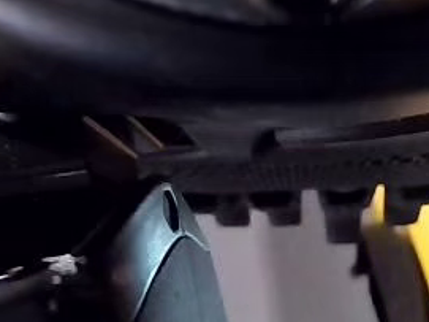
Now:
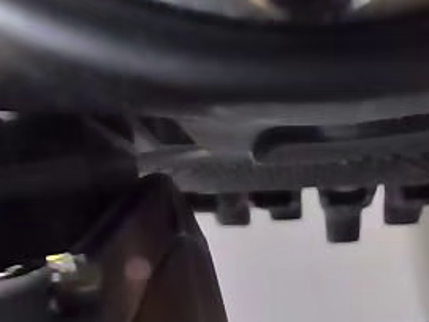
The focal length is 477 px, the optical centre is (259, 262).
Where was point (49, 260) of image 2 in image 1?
on the gripper
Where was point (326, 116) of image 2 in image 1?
on the gripper
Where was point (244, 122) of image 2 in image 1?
on the gripper
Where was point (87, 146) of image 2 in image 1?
on the gripper
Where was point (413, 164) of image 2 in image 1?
on the gripper
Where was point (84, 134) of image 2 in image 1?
on the gripper
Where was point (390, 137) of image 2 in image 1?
on the gripper
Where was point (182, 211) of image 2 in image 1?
on the gripper
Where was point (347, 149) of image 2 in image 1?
on the gripper
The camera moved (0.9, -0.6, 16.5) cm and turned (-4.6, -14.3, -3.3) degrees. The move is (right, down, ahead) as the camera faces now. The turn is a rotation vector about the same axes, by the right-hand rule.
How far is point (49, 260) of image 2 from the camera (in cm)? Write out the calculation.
In image 1: it moves with the camera, so can't triangulate
Depth by eye: about 5.6 cm
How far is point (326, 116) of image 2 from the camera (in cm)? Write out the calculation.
In image 1: it moves with the camera, so can't triangulate
Depth by eye: about 6.0 cm
